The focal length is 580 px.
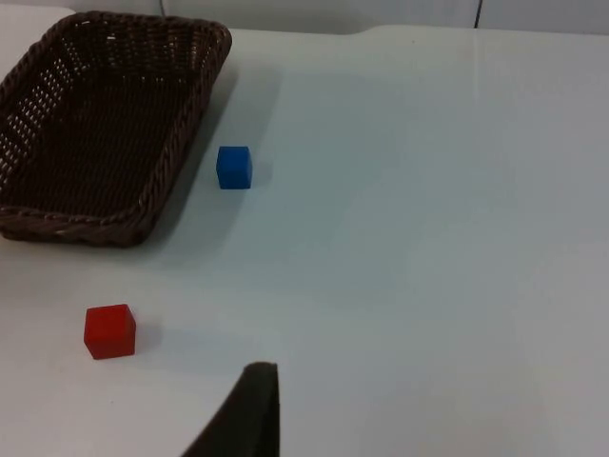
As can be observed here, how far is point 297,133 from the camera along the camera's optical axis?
596 millimetres

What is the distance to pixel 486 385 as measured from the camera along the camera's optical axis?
0.413 meters

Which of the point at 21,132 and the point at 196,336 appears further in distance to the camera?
the point at 21,132

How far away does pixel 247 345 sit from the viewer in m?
0.439

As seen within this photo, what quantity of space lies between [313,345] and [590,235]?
0.851ft

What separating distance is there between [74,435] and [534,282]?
362 millimetres

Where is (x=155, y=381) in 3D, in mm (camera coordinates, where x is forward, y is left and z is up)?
(422, 107, -99)

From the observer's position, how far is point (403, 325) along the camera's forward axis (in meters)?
0.446

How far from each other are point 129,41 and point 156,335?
0.340m

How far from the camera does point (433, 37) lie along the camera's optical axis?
0.706 m

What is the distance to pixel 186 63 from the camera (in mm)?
621

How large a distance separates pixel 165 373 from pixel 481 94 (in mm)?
441

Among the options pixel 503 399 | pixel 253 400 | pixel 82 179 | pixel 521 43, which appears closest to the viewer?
pixel 253 400

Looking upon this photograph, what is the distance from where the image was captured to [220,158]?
530mm

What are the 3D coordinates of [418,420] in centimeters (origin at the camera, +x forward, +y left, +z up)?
(39.8, -7.8, -12.0)

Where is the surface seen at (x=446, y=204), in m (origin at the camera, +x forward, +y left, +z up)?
(0.527, -0.130, 0.037)

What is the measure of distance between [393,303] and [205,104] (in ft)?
0.866

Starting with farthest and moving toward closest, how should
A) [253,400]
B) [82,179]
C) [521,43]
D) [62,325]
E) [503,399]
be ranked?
[521,43]
[82,179]
[62,325]
[503,399]
[253,400]

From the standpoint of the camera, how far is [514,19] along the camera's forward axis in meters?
0.702

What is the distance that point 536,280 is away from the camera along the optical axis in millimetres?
471

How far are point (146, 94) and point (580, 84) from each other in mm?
473

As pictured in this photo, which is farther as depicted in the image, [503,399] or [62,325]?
[62,325]

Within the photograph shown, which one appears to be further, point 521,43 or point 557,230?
point 521,43
